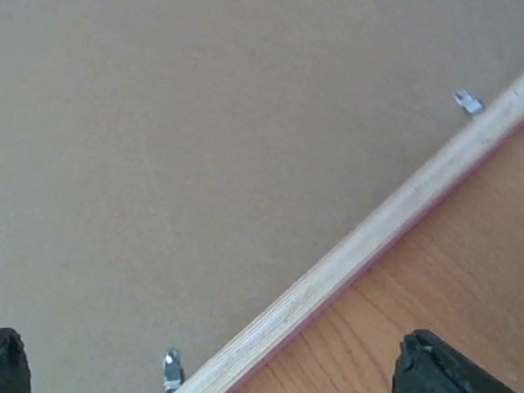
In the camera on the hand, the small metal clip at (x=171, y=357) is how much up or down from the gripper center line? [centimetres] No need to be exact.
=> down by 14
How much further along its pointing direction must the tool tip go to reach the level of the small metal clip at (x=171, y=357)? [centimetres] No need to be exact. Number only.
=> 13
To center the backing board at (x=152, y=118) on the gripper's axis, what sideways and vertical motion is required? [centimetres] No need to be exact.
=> left by 3 and down by 6
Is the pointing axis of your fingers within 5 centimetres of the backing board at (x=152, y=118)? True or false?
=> False.
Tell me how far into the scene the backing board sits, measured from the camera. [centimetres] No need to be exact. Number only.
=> 33
